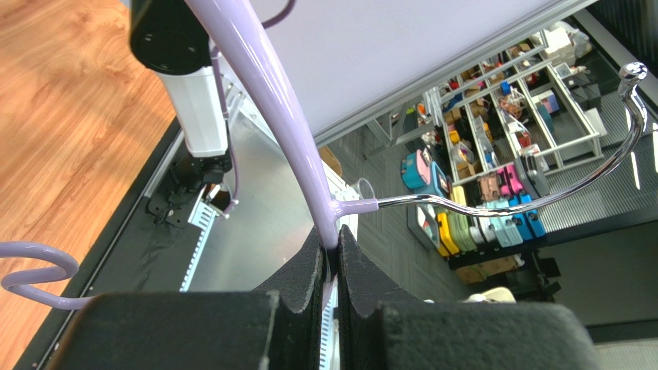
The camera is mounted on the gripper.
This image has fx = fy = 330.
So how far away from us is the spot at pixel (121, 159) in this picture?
Somewhere near 21 inches.
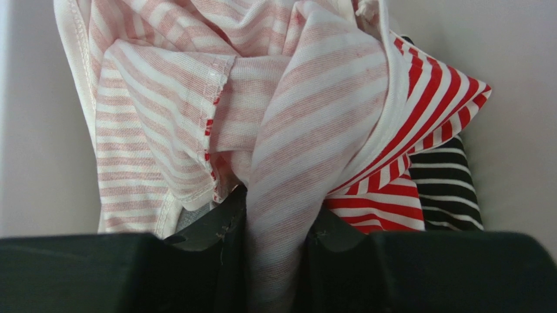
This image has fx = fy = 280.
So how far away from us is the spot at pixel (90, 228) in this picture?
Somewhere near 7 inches.
